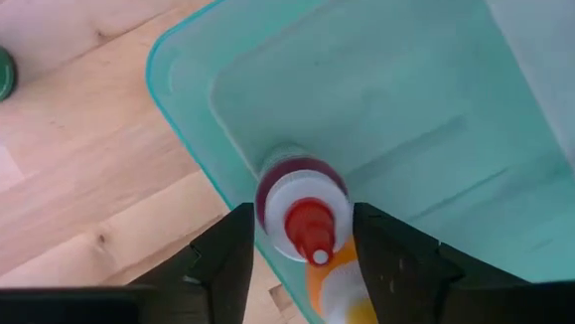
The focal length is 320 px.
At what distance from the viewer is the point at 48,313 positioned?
3.2 cm

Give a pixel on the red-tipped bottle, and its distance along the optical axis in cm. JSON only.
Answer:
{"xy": [301, 212], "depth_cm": 9.4}

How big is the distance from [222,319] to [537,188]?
0.220m

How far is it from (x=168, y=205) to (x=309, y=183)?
0.413 feet

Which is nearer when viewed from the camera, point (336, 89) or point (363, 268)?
point (363, 268)

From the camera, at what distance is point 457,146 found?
0.198 m

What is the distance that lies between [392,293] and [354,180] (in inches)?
4.72

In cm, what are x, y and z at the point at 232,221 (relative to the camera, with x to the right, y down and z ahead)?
(-1.5, 1.6, 8.9)

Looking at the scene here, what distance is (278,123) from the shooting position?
7.54 inches

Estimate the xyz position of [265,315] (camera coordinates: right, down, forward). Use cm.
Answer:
(-1.4, 9.9, 20.5)

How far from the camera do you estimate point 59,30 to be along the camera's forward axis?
0.179 m

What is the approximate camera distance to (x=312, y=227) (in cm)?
9.1

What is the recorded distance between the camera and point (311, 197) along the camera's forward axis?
98 mm

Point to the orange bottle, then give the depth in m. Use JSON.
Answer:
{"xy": [346, 296], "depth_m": 0.104}

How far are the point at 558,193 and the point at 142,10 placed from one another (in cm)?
27.5

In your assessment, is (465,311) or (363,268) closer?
(465,311)

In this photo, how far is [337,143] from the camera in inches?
7.66

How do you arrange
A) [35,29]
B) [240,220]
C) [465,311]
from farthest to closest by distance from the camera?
[35,29], [240,220], [465,311]

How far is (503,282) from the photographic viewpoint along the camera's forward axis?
61 mm
